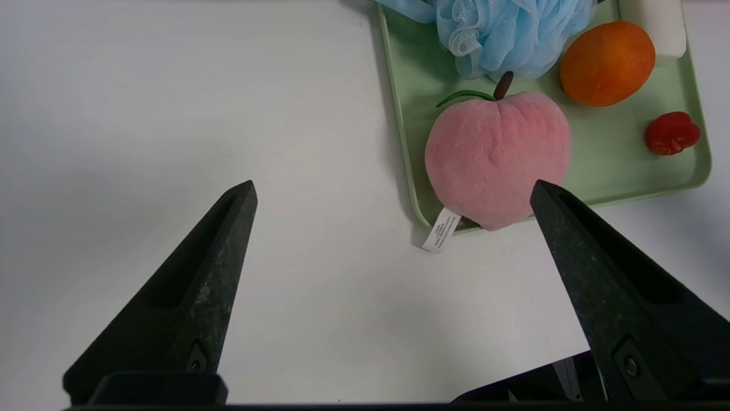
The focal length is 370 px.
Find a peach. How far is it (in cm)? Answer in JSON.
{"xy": [495, 160], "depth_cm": 26.4}
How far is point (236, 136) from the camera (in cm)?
29.9
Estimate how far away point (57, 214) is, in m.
0.26
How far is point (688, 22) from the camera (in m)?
0.45
